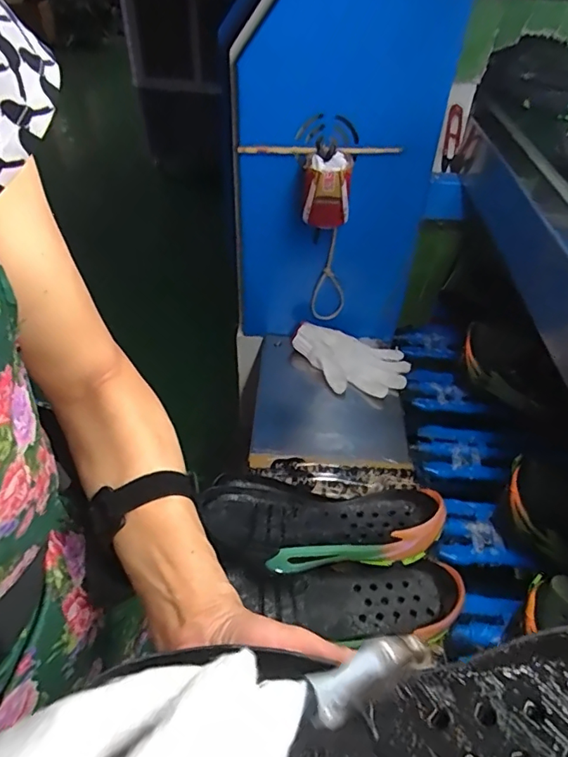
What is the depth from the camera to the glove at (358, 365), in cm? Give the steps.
Edge pixels: (291, 345), (407, 383)
Real span across the line of sight: about 20.9 cm
Apparent span = sqrt((407 - 291)^2 + (383 - 345)^2) = 122 px
Focal length: about 510 px
Distance from the camera = focal length * real span / apparent span = 510 * 20.9 / 122 = 87.4 cm
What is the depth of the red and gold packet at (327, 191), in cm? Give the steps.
Edge pixels: (336, 152), (332, 230)
Real span across the line of sight: about 10.9 cm
Apparent span = sqrt((336 - 332)^2 + (230 - 152)^2) = 78 px
Distance from the camera = focal length * real span / apparent span = 510 * 10.9 / 78 = 71.3 cm
